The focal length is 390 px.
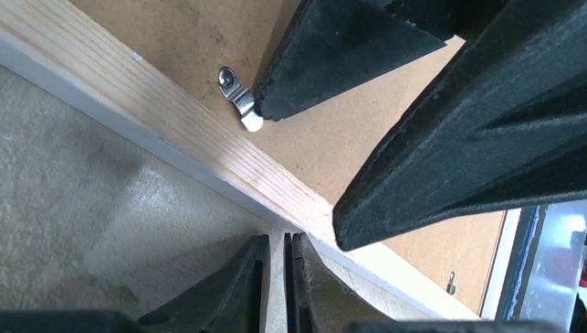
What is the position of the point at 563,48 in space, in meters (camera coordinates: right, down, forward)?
(0.049, -0.021, 0.070)

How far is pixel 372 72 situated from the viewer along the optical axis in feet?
0.45

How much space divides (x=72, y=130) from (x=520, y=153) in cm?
11.0

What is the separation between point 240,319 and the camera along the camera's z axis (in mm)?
82

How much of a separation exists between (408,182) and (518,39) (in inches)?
1.27

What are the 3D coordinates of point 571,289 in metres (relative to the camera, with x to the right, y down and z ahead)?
(0.547, 0.242, 0.751)

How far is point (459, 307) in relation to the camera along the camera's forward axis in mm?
289

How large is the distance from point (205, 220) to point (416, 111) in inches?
3.28

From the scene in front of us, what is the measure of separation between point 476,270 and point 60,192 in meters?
0.30

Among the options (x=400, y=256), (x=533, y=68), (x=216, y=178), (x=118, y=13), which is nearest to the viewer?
(x=533, y=68)

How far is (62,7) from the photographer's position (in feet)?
0.32

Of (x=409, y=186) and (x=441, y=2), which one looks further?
(x=441, y=2)

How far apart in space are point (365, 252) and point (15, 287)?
14.4 centimetres

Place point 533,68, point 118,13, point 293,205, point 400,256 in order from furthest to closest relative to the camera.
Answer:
point 400,256 > point 293,205 > point 118,13 > point 533,68

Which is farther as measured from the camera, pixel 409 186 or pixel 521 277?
pixel 521 277

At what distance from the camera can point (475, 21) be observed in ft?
0.44

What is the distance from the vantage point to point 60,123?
0.326 feet

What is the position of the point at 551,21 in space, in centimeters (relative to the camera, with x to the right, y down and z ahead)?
(4.1, -2.3, 6.2)

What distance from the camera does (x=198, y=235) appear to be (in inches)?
5.20

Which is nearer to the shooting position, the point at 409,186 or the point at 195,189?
the point at 409,186

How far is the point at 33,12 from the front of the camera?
0.09 metres

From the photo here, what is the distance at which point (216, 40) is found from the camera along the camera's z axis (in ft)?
0.43
